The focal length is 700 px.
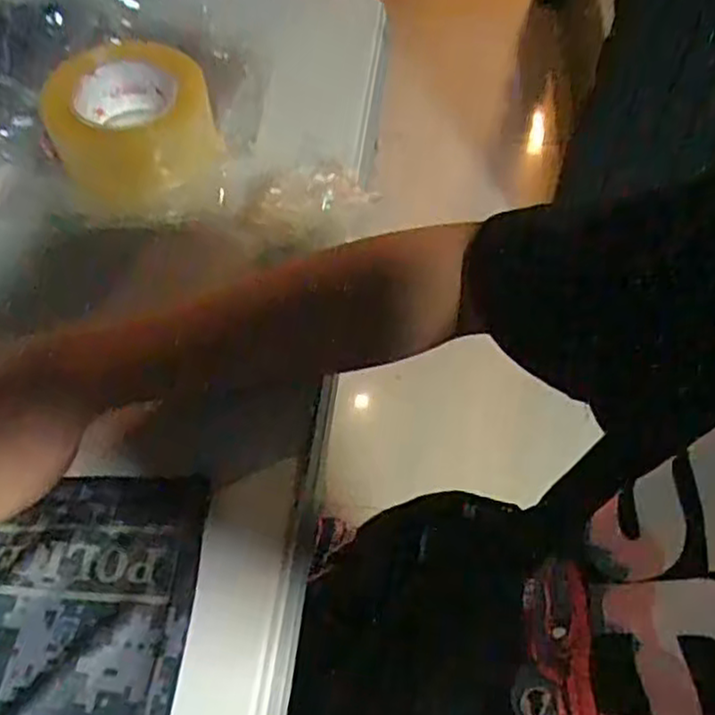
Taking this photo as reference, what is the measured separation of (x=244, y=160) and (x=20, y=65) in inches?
8.35

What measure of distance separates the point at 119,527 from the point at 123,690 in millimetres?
81

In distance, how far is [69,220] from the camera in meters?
0.530

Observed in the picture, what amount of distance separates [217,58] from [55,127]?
180 millimetres

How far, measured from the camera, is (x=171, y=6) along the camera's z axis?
0.623 m

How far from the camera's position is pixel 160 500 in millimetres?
382

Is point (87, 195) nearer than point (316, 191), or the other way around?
point (316, 191)

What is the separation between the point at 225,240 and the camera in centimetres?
49.5

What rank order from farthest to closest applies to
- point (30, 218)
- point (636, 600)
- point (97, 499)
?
point (30, 218) → point (97, 499) → point (636, 600)

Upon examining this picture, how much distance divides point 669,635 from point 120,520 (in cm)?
27.5

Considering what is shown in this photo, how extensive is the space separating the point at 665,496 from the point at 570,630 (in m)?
0.057

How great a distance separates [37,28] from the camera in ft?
1.930

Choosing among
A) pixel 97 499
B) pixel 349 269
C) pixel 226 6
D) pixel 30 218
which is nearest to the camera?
pixel 97 499

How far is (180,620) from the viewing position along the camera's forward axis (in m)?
0.342

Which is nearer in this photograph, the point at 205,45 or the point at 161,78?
the point at 161,78

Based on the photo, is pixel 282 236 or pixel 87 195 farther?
pixel 87 195

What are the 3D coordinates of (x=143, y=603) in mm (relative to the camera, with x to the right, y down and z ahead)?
(-107, 123, 353)

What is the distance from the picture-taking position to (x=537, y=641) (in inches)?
10.18

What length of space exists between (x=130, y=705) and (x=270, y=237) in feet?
0.947

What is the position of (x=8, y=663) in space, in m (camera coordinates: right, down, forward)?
(-0.168, 0.147, 0.337)

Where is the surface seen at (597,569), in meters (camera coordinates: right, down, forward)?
(0.083, 0.073, 0.245)

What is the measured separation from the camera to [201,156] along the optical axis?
1.776ft

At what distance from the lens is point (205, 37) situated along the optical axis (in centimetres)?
63.4
